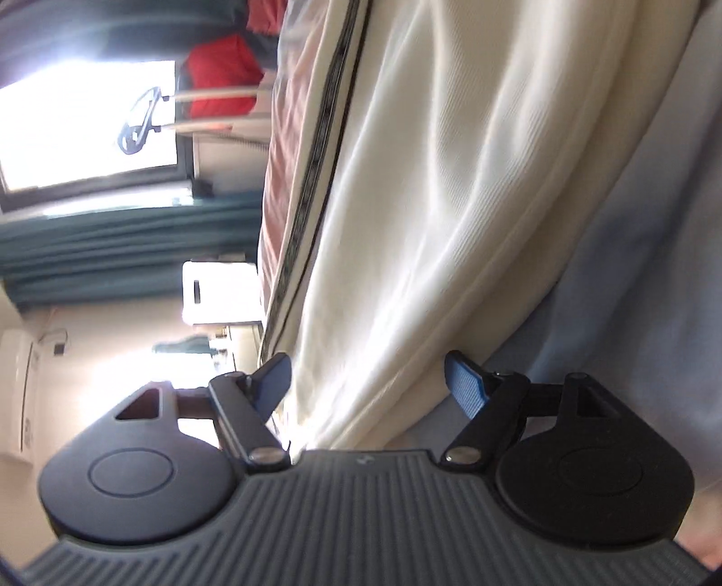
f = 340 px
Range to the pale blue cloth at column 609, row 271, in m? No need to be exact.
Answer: About 0.09 meters from the camera.
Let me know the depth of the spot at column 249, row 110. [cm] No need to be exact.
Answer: I'd say 107 centimeters.
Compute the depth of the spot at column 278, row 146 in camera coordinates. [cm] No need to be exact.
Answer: The depth is 45 centimeters.
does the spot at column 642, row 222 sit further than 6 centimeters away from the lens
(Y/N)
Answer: Y.
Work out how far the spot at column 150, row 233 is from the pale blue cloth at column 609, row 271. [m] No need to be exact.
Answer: Around 1.96 meters.
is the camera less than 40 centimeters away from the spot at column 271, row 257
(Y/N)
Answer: N.
